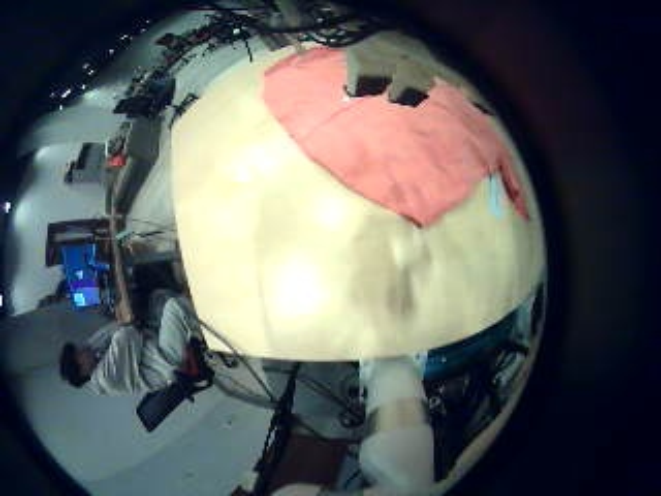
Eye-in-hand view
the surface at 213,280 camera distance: 33 centimetres
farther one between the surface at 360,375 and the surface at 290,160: The surface at 360,375
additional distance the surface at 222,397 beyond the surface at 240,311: 114 centimetres
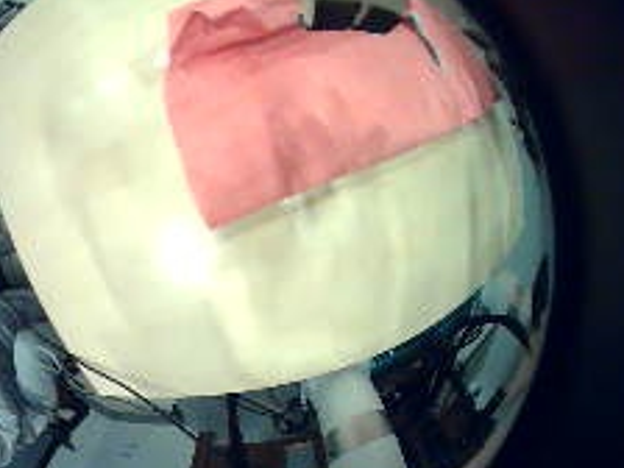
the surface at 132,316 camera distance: 17 centimetres
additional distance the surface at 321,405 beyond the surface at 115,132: 14 centimetres
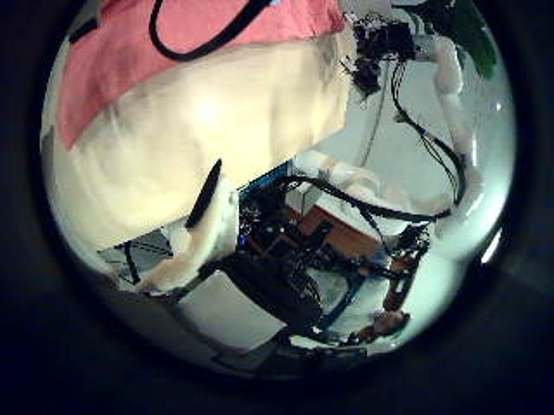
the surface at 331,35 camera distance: 36 centimetres
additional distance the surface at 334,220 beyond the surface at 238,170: 113 centimetres
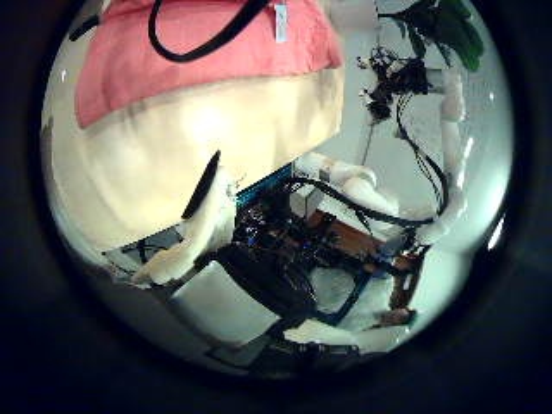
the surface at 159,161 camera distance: 17 centimetres
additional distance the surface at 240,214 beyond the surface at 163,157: 24 centimetres
